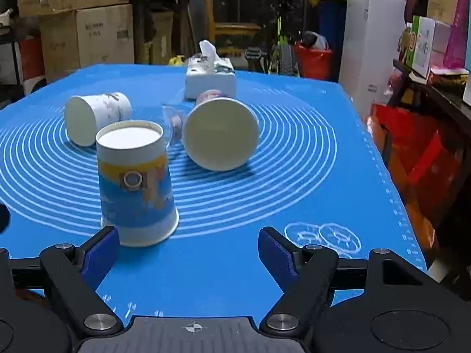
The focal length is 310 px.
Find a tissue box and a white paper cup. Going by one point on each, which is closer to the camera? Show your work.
Tissue box: at (200, 80), depth ≈ 53.5 cm
White paper cup: at (133, 170), depth ≈ 21.7 cm
Depths: 21.7 < 53.5
Closer to the camera: white paper cup
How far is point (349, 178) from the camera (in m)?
0.33
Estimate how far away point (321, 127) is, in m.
0.45
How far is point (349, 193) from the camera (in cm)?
30.3
